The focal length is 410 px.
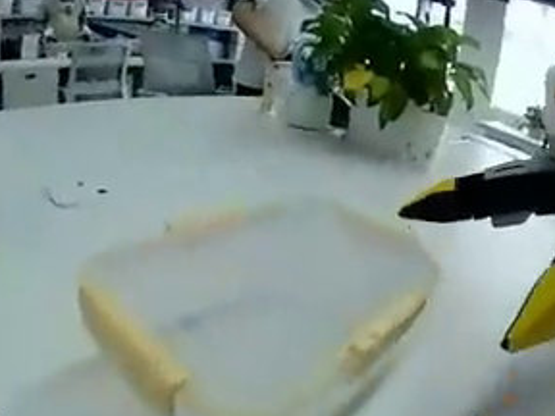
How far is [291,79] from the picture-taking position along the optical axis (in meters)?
0.918

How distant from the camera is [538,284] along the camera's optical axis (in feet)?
0.507

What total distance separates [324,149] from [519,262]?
435 mm

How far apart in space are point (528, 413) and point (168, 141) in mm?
609

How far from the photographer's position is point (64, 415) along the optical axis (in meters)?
0.159

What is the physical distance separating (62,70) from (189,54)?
0.987 metres

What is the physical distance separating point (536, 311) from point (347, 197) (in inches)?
15.15

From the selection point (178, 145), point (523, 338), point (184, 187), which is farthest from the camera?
point (178, 145)

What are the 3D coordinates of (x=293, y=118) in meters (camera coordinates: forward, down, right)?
(0.935, -0.208, 0.040)

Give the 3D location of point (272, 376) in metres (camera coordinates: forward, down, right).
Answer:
(0.216, 0.094, -0.001)

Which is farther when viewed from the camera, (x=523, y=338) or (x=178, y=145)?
(x=178, y=145)

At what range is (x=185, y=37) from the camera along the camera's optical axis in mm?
2405

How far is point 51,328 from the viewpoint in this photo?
21.2cm

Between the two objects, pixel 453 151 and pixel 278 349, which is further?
pixel 453 151

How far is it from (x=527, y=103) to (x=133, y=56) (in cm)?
466.5

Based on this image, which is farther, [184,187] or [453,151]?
[453,151]

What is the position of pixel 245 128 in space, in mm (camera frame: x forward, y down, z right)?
(839, -167, -64)

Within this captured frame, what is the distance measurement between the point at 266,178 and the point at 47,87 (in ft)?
8.539

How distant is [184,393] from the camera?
4.39 inches

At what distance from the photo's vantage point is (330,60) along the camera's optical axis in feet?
2.545

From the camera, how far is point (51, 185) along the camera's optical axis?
0.408 m

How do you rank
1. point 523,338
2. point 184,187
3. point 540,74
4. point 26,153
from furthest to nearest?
point 540,74 → point 26,153 → point 184,187 → point 523,338

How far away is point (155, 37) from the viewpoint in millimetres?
2207
